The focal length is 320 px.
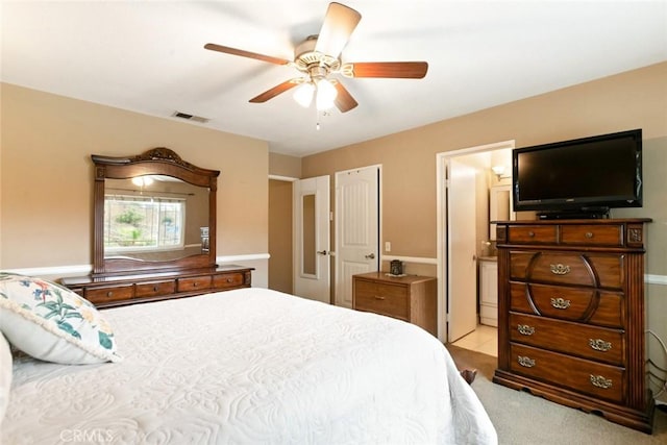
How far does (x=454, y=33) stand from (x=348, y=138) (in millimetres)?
2342

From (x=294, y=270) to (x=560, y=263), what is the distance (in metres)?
3.77

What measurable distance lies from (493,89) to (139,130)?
3.41 metres

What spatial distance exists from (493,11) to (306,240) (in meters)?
3.89

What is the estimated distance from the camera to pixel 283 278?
18.2ft

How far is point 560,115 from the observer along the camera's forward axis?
2.74 meters

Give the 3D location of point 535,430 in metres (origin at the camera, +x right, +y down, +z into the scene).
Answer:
(1.29, 1.33, 2.06)

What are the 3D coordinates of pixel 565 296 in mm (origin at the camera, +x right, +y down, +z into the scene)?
(1663, 531, 2322)

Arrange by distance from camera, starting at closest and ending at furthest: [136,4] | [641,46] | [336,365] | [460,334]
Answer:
[336,365]
[136,4]
[641,46]
[460,334]

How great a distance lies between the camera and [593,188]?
2.33 metres

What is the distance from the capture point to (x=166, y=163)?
346 centimetres

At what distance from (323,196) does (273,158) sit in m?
0.98

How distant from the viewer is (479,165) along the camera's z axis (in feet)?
14.4

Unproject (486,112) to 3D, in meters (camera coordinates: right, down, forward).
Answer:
(1.51, -1.09, 3.20)

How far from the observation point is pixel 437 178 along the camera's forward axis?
3598mm

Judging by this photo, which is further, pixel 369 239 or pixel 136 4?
pixel 369 239

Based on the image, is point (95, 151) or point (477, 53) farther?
point (95, 151)

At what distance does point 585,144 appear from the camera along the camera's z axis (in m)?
2.37

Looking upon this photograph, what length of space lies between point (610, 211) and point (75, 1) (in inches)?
147

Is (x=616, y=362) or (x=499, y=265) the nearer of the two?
(x=616, y=362)

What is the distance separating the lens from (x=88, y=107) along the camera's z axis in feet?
9.96

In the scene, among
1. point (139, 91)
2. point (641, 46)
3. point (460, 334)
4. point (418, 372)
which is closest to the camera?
point (418, 372)

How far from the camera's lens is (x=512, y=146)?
304 centimetres
